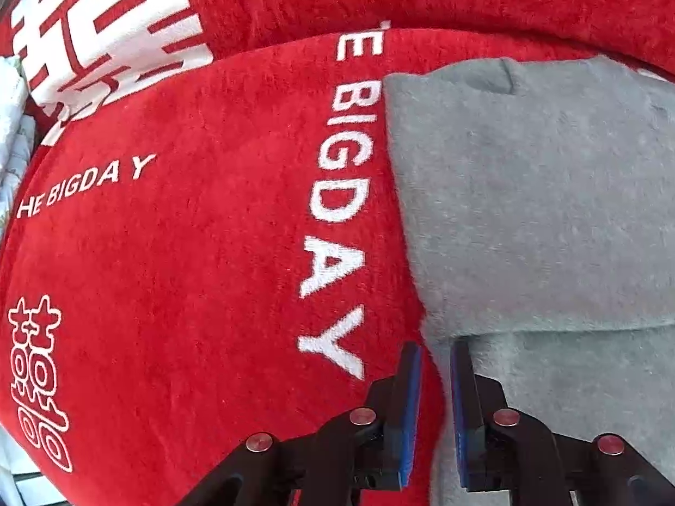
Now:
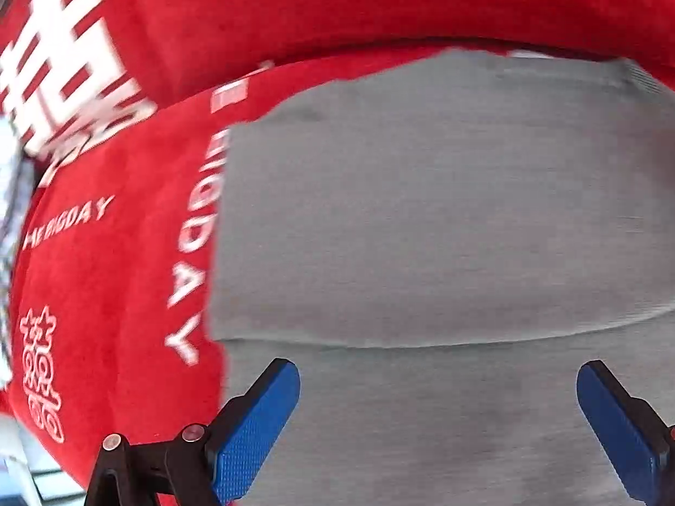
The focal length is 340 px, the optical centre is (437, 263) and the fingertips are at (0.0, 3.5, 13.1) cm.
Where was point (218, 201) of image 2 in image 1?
[374, 162]
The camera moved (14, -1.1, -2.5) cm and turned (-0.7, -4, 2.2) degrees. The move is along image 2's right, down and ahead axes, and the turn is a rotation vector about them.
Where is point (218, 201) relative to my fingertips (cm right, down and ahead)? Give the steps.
Same point in image 1: (374, 162)
Lens distortion: too large to triangulate
Depth by eye ~ 21.5 cm
Right of the camera ~ -16.6 cm
Down from the camera ~ -4.7 cm
Offset = (right, down, depth) - fingertips = (-16.6, -4.7, 21.5) - (0.0, 3.5, 13.1) = (-16.6, -8.2, 8.4) cm
Between the fingers? no
